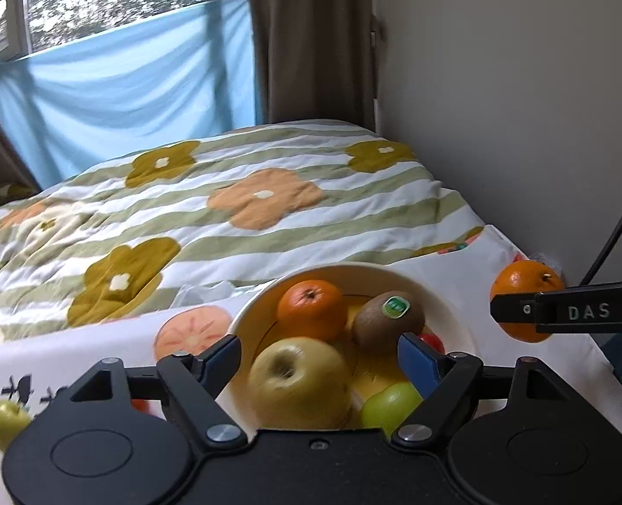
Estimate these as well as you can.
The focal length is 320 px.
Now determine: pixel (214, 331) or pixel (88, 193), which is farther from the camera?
pixel (88, 193)
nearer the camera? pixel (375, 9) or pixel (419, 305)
pixel (419, 305)
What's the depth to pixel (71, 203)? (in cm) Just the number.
87.4
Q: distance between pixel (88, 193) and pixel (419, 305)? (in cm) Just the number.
112.1
